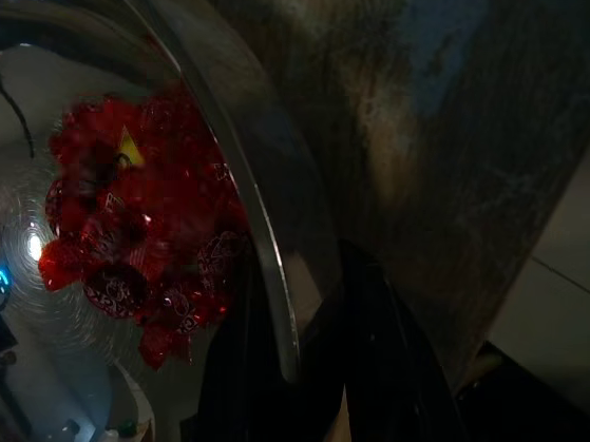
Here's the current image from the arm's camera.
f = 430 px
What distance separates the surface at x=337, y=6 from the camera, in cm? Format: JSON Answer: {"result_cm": 10.7}
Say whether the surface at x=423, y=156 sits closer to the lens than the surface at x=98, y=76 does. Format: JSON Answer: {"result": true}
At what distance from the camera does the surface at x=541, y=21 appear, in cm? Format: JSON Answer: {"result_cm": 8.8}
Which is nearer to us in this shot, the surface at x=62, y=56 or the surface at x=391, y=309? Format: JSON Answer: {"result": "surface at x=391, y=309"}
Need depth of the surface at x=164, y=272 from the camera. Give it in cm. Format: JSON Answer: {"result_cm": 12.8}
